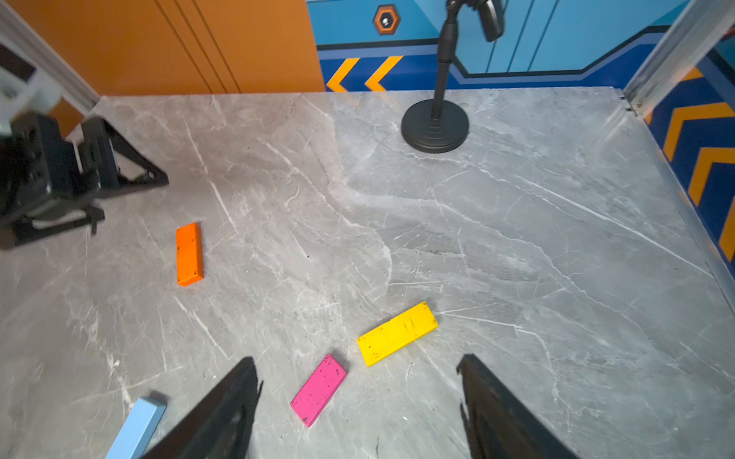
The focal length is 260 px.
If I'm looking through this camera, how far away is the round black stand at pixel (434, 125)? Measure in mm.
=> That's 438 mm.
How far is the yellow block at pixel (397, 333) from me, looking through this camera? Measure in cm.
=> It's about 29.0 cm away.
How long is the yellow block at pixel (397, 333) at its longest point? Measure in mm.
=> Somewhere around 90 mm.
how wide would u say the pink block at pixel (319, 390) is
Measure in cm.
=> I'd estimate 3.0 cm.
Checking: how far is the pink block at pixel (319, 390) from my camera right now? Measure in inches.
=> About 10.8 in.
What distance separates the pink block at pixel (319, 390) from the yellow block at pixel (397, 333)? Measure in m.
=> That's roughly 0.100 m.
